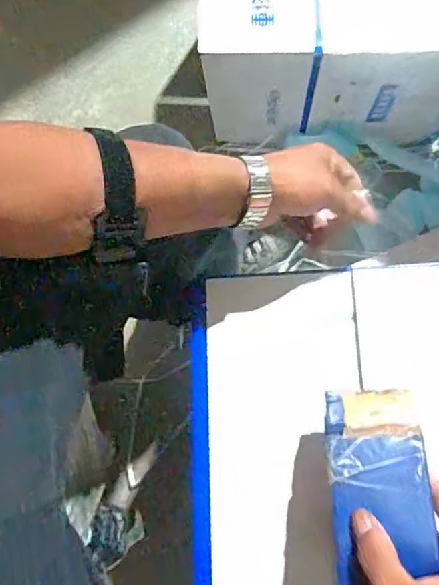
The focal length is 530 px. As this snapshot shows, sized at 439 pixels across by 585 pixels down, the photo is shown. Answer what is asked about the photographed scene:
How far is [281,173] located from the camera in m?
0.410

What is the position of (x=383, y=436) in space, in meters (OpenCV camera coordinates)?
(0.123, 0.106, 0.405)

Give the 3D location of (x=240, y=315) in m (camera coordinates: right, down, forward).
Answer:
(0.020, 0.020, 0.500)

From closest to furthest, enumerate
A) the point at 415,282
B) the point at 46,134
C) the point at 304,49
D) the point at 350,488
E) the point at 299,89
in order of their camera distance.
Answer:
1. the point at 46,134
2. the point at 350,488
3. the point at 415,282
4. the point at 304,49
5. the point at 299,89

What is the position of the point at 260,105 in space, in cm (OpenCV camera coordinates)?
(6.4, -29.4, 79.4)

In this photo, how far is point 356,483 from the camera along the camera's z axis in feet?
1.284

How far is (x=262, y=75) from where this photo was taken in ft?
2.343

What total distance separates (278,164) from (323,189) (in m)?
0.041

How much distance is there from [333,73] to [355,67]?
33 millimetres

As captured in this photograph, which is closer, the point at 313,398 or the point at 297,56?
the point at 313,398

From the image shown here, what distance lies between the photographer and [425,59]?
2.206ft

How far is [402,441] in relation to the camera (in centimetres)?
40.0

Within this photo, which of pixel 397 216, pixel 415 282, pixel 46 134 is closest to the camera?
pixel 46 134

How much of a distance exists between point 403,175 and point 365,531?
27.77 inches

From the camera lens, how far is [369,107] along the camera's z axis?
32.05 inches

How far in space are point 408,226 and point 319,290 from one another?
48.9 centimetres

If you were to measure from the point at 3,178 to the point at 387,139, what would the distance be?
738 mm

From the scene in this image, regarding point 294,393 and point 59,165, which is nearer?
point 59,165

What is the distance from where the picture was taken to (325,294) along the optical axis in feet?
1.604

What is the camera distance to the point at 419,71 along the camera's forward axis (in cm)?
69.8

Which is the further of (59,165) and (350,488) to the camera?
(350,488)

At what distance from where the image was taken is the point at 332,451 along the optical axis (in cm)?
40.7

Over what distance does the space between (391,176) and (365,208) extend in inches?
20.74
